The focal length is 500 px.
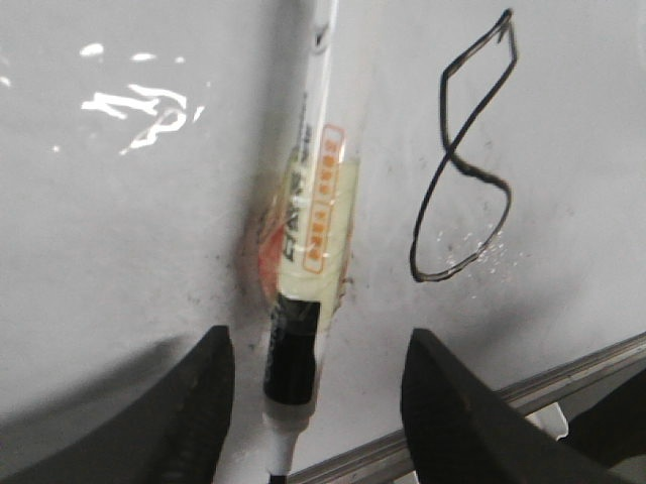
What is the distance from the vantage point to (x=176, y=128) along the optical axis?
0.378ft

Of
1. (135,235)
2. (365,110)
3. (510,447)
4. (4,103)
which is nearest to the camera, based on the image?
(510,447)

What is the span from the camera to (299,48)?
0.415 ft

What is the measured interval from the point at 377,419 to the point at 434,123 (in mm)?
115

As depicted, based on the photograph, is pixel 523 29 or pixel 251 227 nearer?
pixel 251 227

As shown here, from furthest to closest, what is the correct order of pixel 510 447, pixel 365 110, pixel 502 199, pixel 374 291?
pixel 502 199
pixel 374 291
pixel 365 110
pixel 510 447

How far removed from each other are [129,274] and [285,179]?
45mm

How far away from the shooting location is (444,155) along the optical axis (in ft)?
0.561

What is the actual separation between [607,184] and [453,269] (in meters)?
0.108

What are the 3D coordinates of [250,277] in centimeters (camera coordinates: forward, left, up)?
(14.0, 2.1, -1.6)

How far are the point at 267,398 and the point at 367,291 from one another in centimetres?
5.6

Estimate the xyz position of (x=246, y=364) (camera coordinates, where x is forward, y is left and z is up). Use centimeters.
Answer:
(15.0, 2.3, -4.3)

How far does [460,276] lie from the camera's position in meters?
0.198

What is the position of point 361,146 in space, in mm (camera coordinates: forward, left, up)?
(148, -11, 23)

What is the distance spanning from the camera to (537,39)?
18.0cm

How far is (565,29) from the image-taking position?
18.7 centimetres

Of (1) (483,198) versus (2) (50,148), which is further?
(1) (483,198)

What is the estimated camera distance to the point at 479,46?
164 millimetres

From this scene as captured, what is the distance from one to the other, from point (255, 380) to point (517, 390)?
16.0 cm

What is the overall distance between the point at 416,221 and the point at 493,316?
0.077 metres

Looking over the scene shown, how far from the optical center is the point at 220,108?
12.0 cm

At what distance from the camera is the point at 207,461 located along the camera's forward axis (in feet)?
0.298

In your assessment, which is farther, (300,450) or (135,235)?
(300,450)
